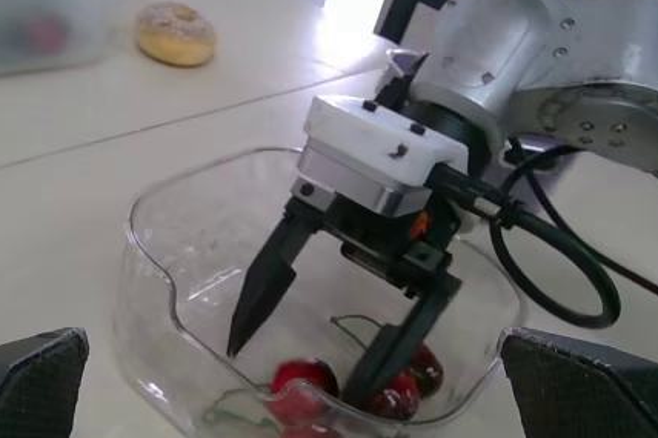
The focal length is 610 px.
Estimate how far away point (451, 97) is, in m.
0.241
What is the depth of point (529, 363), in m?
0.093
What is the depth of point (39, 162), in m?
0.376
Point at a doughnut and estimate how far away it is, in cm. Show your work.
Position in the image: (174, 34)
Endpoints: (136, 35), (216, 35)
Span in the image = 216 - 136 = 80 px
Real span: about 7.6 cm
Distance from the camera = focal length * real span / span in the image = 610 * 7.6 / 80 = 58.0 cm
